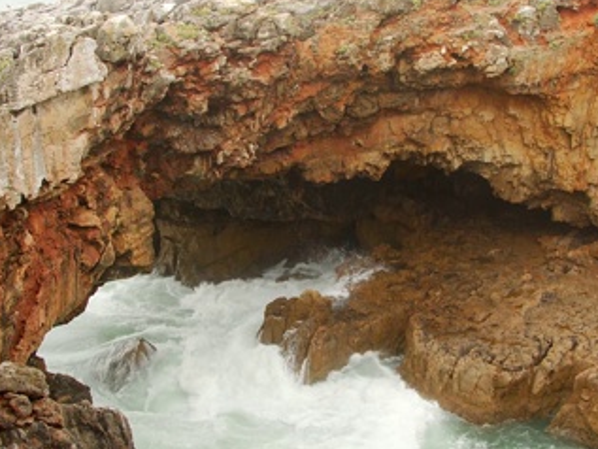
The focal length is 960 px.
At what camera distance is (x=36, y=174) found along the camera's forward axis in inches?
596

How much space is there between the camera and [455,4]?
19.3 meters

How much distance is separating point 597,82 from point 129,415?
1202cm

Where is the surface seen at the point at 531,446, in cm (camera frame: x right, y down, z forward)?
(460, 440, 1907)

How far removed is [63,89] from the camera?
15.1 m

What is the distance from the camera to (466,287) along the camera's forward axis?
21.8 meters

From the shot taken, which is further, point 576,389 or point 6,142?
point 576,389

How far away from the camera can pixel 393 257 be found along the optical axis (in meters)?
23.9

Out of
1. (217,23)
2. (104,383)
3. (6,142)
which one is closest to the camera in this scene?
(6,142)

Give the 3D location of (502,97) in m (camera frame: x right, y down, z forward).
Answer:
(4.20, -2.62, 20.02)

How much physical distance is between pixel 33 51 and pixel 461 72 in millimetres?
8579

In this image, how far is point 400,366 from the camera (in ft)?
69.6

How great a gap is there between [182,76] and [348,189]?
26.5 ft

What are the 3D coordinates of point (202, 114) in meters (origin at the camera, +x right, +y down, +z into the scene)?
(-1.83, -2.10, 18.39)

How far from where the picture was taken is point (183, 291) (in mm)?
26378

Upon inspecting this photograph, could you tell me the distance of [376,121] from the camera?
20.5 metres

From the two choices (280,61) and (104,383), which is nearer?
(280,61)

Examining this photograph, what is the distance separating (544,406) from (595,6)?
805 centimetres

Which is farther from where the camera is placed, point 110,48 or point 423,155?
point 423,155

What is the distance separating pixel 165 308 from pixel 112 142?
9.05m

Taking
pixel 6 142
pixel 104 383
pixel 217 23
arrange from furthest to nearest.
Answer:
pixel 104 383, pixel 217 23, pixel 6 142

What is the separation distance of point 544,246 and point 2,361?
40.7 feet

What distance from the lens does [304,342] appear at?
2182 centimetres
